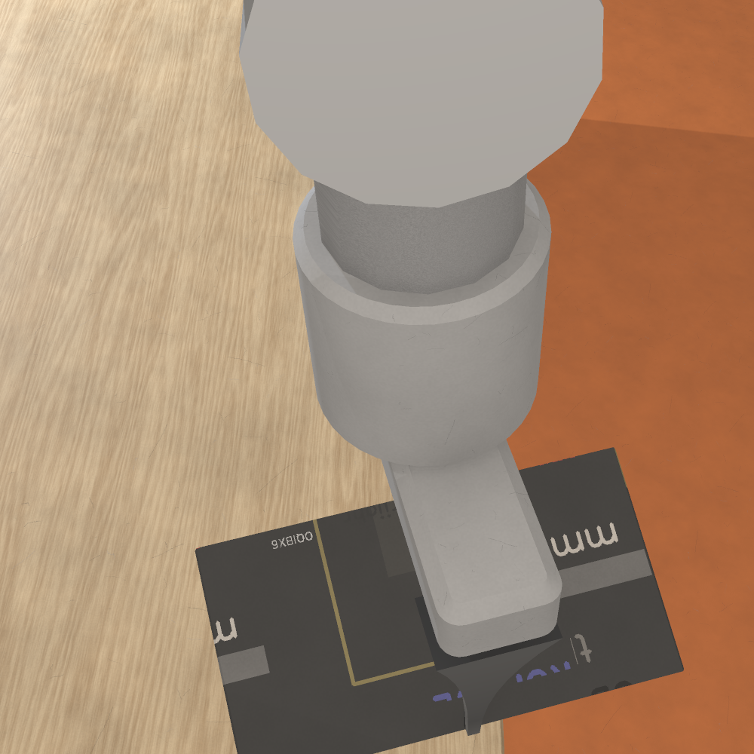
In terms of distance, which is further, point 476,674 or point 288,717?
point 288,717

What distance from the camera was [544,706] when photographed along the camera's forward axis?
42.9 cm

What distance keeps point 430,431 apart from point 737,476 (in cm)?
135.0

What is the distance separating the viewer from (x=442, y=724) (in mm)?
426

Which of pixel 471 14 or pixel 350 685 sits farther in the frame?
pixel 350 685

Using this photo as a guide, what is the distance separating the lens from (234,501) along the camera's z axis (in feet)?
2.25

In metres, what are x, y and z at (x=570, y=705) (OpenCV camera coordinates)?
(0.219, 0.371, 1.312)

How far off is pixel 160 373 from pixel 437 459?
458 mm

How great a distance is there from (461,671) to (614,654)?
12.5 centimetres

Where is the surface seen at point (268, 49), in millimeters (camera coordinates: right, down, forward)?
(-19, -58, 206)

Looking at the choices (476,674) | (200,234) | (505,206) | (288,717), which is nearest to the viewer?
(505,206)

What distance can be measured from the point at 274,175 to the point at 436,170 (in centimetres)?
67.8

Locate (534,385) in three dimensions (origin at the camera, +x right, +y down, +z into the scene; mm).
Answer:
(44, 2, 322)

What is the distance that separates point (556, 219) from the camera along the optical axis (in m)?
1.89

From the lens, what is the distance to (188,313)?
783 millimetres

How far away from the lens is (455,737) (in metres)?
0.60

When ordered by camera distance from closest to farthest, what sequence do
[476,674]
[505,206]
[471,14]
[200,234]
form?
[471,14] < [505,206] < [476,674] < [200,234]

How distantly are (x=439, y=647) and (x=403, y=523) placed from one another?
36 mm

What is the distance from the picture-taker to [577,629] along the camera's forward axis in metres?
0.44

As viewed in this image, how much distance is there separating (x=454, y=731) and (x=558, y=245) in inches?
58.29

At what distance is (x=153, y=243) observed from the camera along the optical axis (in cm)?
82.4

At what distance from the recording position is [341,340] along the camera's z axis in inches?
11.31
